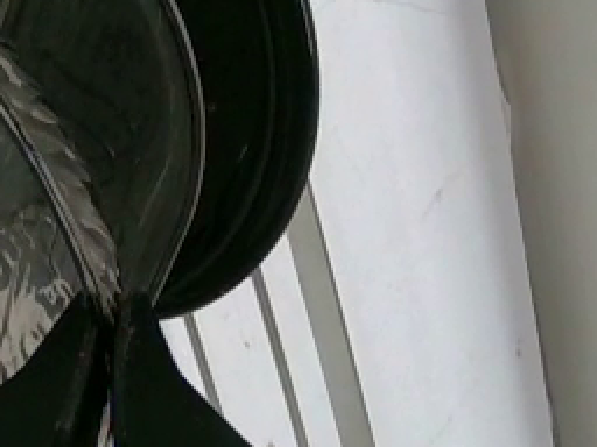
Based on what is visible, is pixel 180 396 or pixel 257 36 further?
pixel 257 36

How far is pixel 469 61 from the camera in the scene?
499mm

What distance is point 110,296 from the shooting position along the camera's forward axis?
13.6 centimetres

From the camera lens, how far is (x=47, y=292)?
0.491 ft

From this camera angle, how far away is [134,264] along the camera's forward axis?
0.189 meters

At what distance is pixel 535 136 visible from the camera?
0.539m

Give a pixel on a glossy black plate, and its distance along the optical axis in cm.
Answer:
(262, 84), 20.1 cm

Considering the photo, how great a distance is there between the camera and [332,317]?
1.461 ft

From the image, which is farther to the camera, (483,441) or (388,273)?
(483,441)

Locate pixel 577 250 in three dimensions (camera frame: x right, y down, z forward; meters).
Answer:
(0.158, 0.015, 0.560)

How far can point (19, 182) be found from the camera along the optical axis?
144 millimetres

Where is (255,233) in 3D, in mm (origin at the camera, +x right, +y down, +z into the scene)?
(-11, 2, 218)

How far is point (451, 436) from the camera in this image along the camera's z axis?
535mm

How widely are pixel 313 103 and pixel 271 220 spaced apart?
31 mm

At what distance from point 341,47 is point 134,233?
0.254 metres

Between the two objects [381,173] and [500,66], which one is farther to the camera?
[500,66]

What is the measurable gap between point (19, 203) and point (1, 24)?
0.071 m

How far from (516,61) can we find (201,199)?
347 mm
